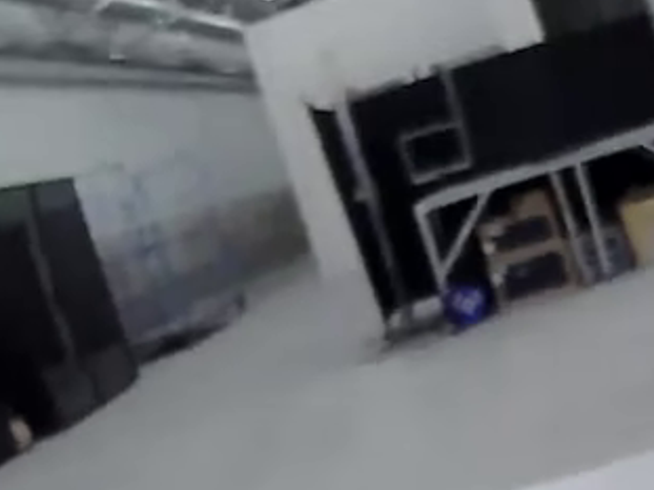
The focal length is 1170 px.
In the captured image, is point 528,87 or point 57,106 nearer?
point 528,87

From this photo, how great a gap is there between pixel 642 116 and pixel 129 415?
370.0cm

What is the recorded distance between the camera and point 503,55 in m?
6.88

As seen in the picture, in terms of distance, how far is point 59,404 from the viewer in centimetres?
698.0

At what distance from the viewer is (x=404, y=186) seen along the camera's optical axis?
7.17 meters

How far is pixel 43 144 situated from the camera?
7768mm

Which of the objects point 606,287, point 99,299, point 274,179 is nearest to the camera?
point 606,287

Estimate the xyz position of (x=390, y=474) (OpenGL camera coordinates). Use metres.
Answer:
(0.239, -0.876, -4.394)

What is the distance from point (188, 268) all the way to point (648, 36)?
3953mm

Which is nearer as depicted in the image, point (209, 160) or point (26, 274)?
point (26, 274)

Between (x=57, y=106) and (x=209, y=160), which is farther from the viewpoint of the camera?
(x=209, y=160)

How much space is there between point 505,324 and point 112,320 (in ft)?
8.84

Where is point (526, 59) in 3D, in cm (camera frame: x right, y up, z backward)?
(118.7, 113.4, -686.6)

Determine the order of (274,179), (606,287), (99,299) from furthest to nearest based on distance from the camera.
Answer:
1. (274,179)
2. (99,299)
3. (606,287)

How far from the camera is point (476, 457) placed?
4.20 metres

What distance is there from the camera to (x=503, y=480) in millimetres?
3790

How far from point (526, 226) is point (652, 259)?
80.1 centimetres

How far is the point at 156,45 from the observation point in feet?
30.08

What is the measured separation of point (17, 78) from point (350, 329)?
9.558 ft

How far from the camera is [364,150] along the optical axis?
23.645ft

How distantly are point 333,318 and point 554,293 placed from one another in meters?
1.84

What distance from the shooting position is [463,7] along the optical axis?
7411 mm

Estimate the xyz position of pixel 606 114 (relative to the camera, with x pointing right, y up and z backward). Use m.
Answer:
(1.659, 0.802, -6.775)
